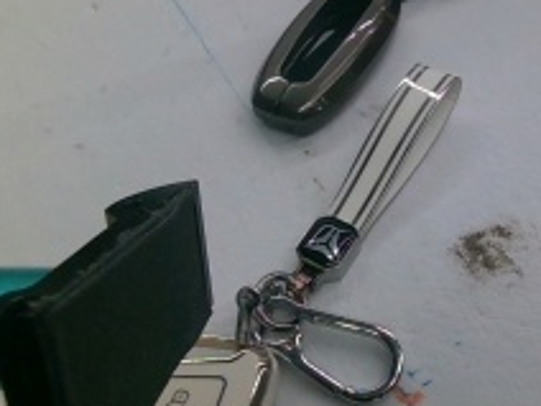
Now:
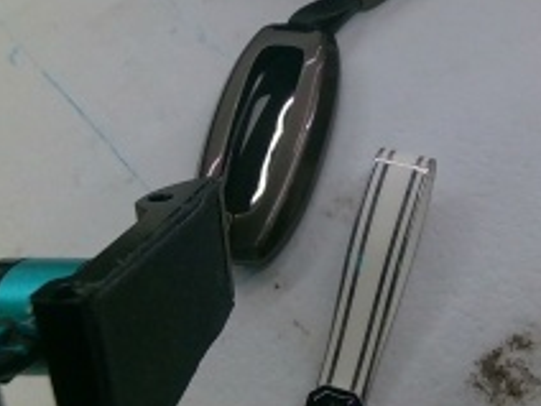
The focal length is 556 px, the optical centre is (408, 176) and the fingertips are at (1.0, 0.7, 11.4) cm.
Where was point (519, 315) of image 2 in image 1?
[505, 212]
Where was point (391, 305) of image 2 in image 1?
[396, 178]
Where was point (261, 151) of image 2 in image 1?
[319, 63]
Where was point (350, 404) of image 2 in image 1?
[347, 233]
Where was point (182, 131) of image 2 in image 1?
[258, 39]
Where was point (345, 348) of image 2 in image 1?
[353, 194]
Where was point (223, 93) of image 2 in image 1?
[297, 17]
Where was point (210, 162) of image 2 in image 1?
[275, 59]
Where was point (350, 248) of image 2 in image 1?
[372, 133]
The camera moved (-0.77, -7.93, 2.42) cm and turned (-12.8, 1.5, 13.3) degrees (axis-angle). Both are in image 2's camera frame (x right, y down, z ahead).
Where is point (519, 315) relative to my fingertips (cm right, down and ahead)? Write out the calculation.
Same point in image 1: (505, 212)
Lens distortion: small
Corrected for the turn = (505, 212) rotated by (12.8, -1.5, -13.3) degrees = (483, 66)
Disparity in y = 66 - 315 = -249 px
Pixels from centre = 66 - 176 = -110 px
Depth = (focal length * move down - pixels from centre * move ahead) / disparity = (556 * (-7.93) - (-110) * 2.42) / (-249) = (-4409.08 - (-266.2)) / (-249) = -4142.88 / (-249) = 16.6 cm
Right of the camera = (x - centre x) * depth / focal length = (519 - 408) * 16.6 / 556 = 3.3 cm
Down from the camera = (y - centre y) * depth / focal length = (315 - 176) * 16.6 / 556 = 4.2 cm
From the fingertips = (right, down, depth) - fingertips = (3.3, 4.2, 16.6) - (1.0, 0.7, 11.4) = (2.3, 3.5, 5.2) cm
Between the fingers? no
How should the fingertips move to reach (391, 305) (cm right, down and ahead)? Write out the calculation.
Same point in image 1: (396, 178)
Lens distortion: small
Corrected for the turn = (396, 178) rotated by (12.8, -1.5, -13.3) degrees = (367, 57)
Disparity in y = 57 - 305 = -248 px
Pixels from centre = 57 - 176 = -119 px
Depth = (focal length * move down - pixels from centre * move ahead) / disparity = (556 * (-7.93) - (-119) * 2.42) / (-248) = (-4409.08 - (-287.98)) / (-248) = -4121.1 / (-248) = 16.6 cm
Right of the camera = (x - centre x) * depth / focal length = (391 - 408) * 16.6 / 556 = -0.5 cm
Down from the camera = (y - centre y) * depth / focal length = (305 - 176) * 16.6 / 556 = 3.9 cm
From the fingertips = (right, down, depth) - fingertips = (-0.5, 3.9, 16.6) - (1.0, 0.7, 11.4) = (-1.5, 3.2, 5.2) cm
Between the fingers? no
